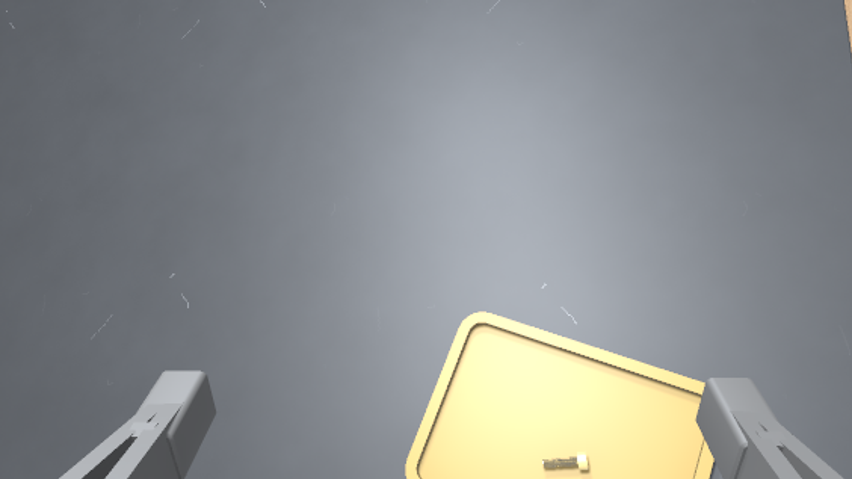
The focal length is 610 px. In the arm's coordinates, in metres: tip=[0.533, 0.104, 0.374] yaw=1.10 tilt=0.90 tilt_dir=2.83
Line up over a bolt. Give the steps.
Bolt: at (568, 461)
Spot straight below the gripper: (548, 473)
Error right in the image ≈ 0.013 m
Error up in the image ≈ 0.007 m
Image right, in the arm's axes = (cos(yaw), sin(yaw)) = (cos(1.10), sin(1.10)) = (0.454, 0.891)
Image up, in the arm's axes = (-sin(yaw), cos(yaw)) = (-0.891, 0.454)
Move = error right × image right + error up × image up = 0.013 × (0.454, 0.891) + 0.007 × (-0.891, 0.454) = (0.000, 0.015) m
Target = tip + move = (0.533, 0.104) + (0.000, 0.015) = (0.533, 0.119) m
Length of the move = √(0.000² + 0.015²) = 0.015 m
Lined up before the move (within 0.02 m)? 0.015 < 0.02, so yes
